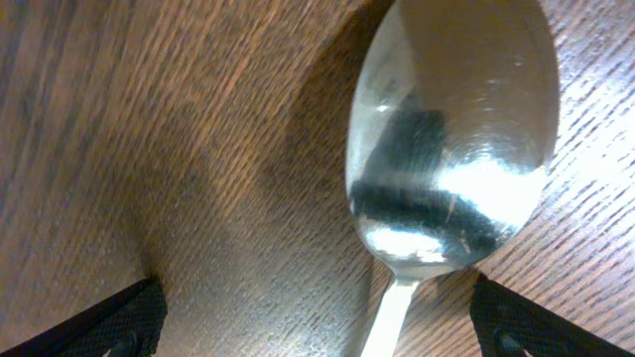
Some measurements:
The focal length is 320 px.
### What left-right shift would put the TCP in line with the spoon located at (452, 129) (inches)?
Estimate: 1 inch right.

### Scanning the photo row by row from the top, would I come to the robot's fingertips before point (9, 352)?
Yes.

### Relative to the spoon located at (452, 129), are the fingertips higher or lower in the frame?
The fingertips are lower in the frame.

